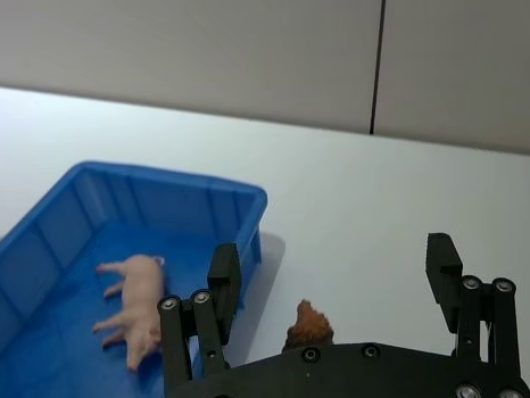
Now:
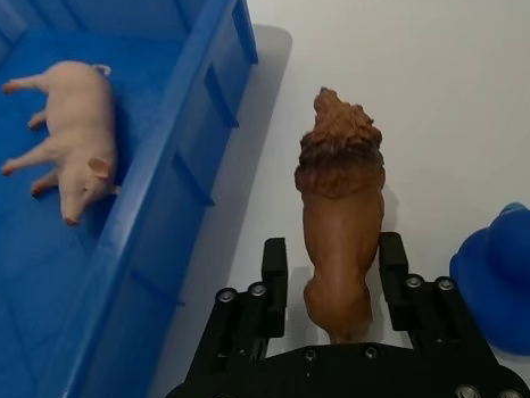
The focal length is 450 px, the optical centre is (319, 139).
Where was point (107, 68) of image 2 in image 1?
[162, 259]
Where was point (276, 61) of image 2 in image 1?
[274, 260]
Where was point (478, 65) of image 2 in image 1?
[407, 276]
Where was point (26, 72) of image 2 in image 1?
[103, 253]
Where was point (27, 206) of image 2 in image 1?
[98, 355]
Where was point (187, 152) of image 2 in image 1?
hidden
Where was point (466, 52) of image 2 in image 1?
[400, 266]
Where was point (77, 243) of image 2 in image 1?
[129, 386]
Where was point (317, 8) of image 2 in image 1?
[305, 223]
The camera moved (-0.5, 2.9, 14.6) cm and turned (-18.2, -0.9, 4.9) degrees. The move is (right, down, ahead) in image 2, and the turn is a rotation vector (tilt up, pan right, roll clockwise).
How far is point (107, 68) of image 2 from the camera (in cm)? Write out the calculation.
Same point in image 1: (162, 259)
Lens distortion: small
Without the rotation = (162, 259) rotated by (18.2, 0.9, -4.9) degrees = (180, 125)
Shift in x = 180 - 107 = 73 px
Pixels from centre = 180 - 319 = -139 px
Depth = (focal length × move right - pixels from centre × move ahead) / shift = (450 × (-0.5) - (-139) × 14.6) / 73 = (-225 - (-2029.4)) / 73 = 1804.4 / 73 = 24.7 cm
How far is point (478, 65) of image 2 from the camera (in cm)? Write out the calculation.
Same point in image 1: (407, 276)
Lens distortion: small
Without the rotation = (407, 276) rotated by (18.2, 0.9, -4.9) degrees = (416, 121)
Shift in x = 416 - 478 = -62 px
Pixels from centre = 416 - 319 = 97 px
Depth = (focal length × move right - pixels from centre × move ahead) / shift = (450 × (-0.5) - 97 × 14.6) / (-62) = (-225 - 1416.2) / (-62) = -1641.2 / (-62) = 26.5 cm
